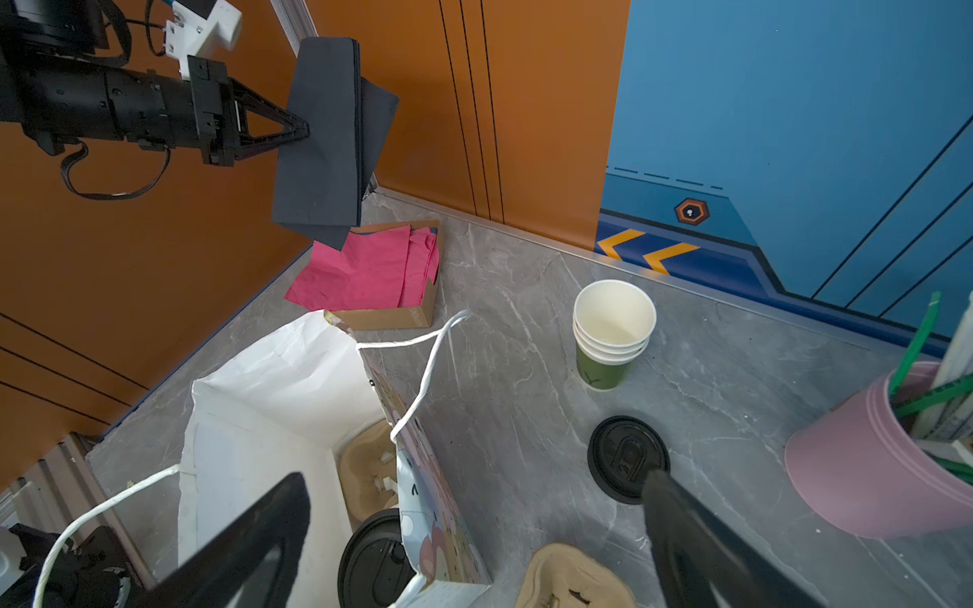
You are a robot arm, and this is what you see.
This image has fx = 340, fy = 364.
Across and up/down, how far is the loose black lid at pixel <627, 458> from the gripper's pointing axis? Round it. right: 0.17 meters; down: 0.25 meters
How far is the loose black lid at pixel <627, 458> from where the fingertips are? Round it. 0.37 meters
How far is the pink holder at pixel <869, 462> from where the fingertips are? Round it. 0.41 meters
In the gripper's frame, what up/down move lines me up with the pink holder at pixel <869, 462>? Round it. down: 0.17 meters
